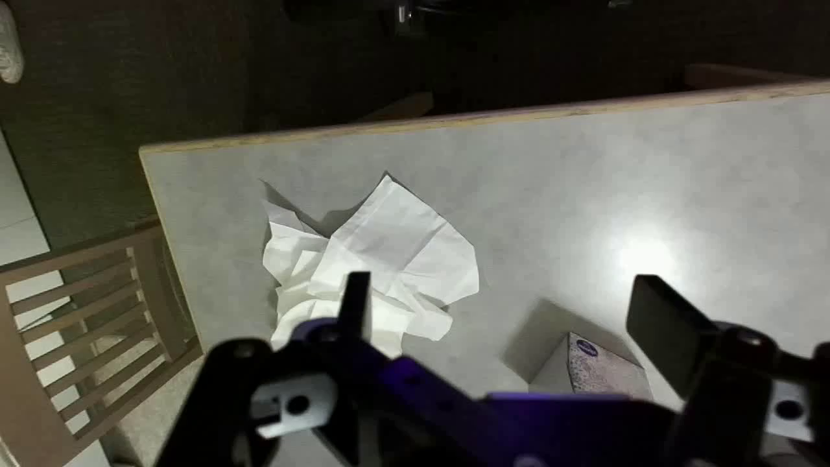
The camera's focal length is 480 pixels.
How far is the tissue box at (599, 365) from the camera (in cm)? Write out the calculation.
Physical size ≈ 12.9 cm
Edges: (544, 362), (643, 368)
Size in pixels = √((643 − 544)² + (368 − 362)²) = 99 px
Depth = focal length × physical size / size in pixels = 480 × 12.9 / 99 = 62.5 cm
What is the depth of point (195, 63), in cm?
148.9
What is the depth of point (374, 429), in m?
0.096
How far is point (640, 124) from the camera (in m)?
0.532
